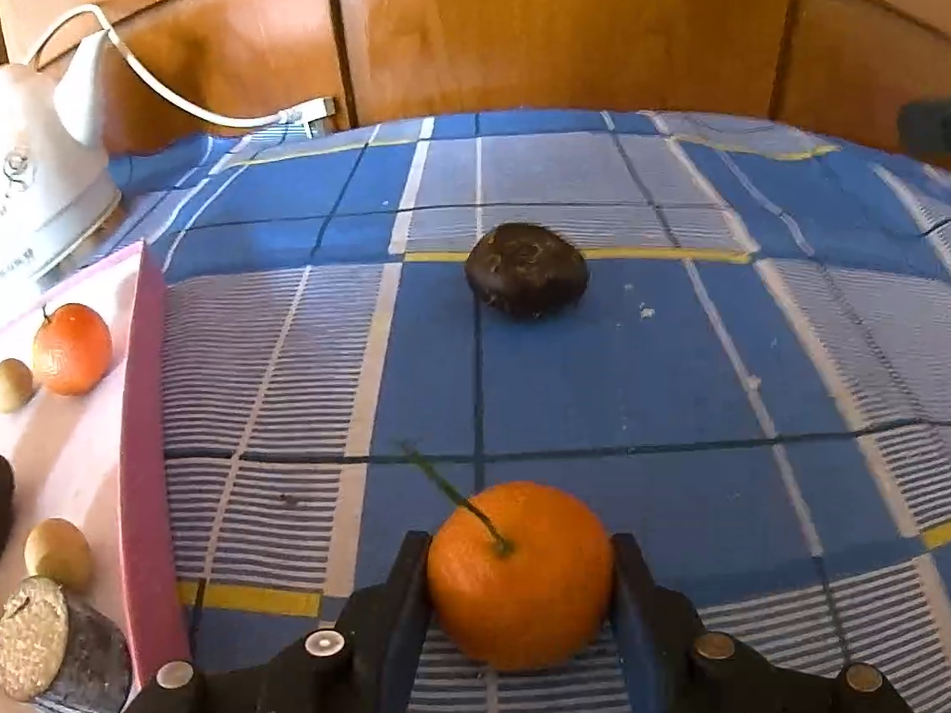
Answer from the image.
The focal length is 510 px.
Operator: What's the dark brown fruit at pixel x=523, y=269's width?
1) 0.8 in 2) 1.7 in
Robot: 2)
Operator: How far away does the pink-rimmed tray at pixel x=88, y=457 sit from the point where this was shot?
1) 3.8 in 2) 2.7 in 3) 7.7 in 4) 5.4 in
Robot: 4)
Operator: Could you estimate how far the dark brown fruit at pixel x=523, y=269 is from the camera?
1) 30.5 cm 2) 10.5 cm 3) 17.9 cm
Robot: 3)
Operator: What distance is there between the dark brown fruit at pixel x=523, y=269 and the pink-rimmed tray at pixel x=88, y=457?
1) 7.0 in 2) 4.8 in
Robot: 1)
